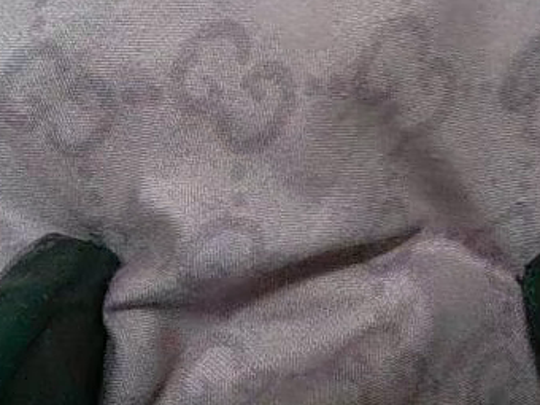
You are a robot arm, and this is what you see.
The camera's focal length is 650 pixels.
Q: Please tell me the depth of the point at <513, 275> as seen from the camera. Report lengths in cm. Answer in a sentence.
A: The range from the camera to the point at <513, 275> is 9.9 centimetres.
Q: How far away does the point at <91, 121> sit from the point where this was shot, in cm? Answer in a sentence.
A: The camera is separated from the point at <91, 121> by 8.7 centimetres.
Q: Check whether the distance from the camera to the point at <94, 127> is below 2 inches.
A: No.
